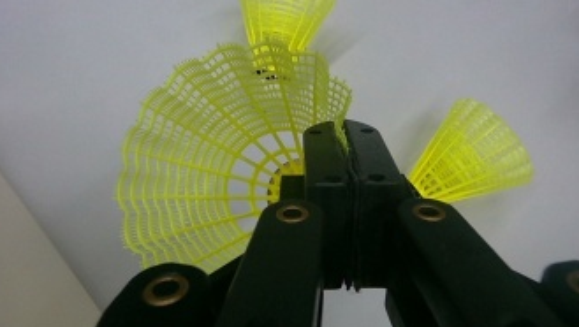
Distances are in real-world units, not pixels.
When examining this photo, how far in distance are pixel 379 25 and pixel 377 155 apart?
0.710 feet

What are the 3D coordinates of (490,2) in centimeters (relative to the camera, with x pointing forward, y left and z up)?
(29.8, -16.1, 13.0)

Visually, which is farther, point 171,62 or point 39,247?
point 171,62

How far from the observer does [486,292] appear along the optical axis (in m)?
0.056

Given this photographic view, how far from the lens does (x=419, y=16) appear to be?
290 mm

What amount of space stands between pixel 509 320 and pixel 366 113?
22.1 centimetres

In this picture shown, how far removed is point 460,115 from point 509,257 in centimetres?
10.2

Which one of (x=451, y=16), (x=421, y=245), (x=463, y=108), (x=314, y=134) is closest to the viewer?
(x=421, y=245)

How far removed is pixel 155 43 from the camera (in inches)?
10.63

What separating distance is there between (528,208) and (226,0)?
259mm

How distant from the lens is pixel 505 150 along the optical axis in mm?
199

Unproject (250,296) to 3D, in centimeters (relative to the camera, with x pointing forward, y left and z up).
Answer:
(5.9, 0.6, -2.0)

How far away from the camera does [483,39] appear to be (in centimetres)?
28.7

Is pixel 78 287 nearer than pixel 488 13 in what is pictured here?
Yes

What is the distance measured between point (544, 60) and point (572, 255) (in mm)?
148

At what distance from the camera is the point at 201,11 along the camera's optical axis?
0.917 ft

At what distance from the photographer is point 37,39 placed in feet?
0.873

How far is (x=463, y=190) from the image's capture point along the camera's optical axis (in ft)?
0.696

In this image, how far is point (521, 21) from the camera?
0.965 ft

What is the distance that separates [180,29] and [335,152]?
0.213 meters

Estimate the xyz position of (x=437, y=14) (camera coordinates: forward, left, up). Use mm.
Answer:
(291, -115, 116)

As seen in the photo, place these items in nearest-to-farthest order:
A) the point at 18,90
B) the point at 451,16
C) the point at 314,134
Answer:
the point at 314,134
the point at 18,90
the point at 451,16
